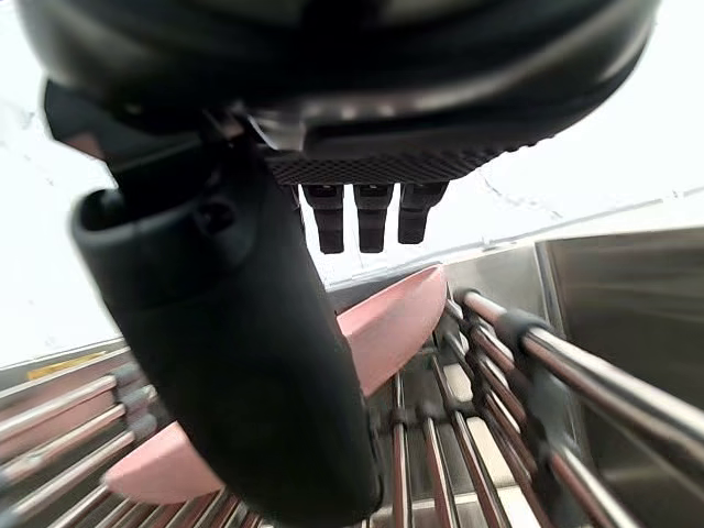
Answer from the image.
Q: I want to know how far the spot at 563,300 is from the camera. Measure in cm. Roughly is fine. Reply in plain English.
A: About 22 cm from the camera.
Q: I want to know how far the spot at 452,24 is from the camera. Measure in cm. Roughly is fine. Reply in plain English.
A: About 4 cm from the camera.
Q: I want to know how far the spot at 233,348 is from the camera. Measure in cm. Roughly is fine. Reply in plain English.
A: About 6 cm from the camera.
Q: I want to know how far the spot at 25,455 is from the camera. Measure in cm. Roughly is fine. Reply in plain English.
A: About 14 cm from the camera.
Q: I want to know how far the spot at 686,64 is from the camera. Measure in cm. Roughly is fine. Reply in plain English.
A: About 37 cm from the camera.
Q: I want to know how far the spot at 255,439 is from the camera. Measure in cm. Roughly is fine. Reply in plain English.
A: About 6 cm from the camera.
